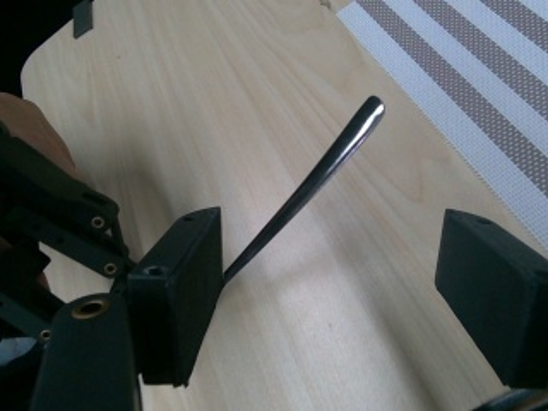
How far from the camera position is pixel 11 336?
0.17 metres

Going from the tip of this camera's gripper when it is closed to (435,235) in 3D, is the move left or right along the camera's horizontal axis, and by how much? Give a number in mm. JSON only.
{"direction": "right", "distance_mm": 58}

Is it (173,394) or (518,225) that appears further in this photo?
(173,394)

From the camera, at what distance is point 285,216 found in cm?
15.3

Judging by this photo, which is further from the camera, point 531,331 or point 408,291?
point 408,291

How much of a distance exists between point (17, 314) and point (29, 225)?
0.04 m

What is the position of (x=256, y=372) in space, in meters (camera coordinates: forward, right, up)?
(0.179, -0.008, -0.080)

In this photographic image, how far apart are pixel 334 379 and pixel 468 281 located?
0.10 meters

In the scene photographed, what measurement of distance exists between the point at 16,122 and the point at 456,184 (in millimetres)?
221

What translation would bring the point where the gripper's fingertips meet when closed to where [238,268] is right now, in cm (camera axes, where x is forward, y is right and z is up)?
(6.9, -3.2, -2.4)

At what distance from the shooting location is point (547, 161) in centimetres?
15.3

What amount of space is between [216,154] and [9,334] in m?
0.14

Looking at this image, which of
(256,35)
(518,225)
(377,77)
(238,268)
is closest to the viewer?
(518,225)

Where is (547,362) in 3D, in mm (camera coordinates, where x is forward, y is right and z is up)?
(67, 52, -30)

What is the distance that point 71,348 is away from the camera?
5.7 cm

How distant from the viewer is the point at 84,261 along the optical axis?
16.7cm

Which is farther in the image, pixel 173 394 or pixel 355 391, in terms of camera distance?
pixel 173 394

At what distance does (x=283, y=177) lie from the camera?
0.685 ft

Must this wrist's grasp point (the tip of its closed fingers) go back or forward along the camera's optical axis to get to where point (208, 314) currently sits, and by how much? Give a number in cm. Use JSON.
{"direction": "back", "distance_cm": 2.3}

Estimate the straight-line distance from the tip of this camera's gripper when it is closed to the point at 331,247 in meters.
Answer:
0.07

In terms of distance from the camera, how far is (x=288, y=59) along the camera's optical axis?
23.6cm

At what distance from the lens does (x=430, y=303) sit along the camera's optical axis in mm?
155

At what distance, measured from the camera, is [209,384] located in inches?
7.37

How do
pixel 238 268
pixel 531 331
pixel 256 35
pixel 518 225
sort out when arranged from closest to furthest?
1. pixel 531 331
2. pixel 518 225
3. pixel 238 268
4. pixel 256 35

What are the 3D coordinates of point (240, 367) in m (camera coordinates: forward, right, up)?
(0.183, -0.016, -0.079)

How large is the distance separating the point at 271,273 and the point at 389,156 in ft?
0.28

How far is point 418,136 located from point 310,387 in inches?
5.12
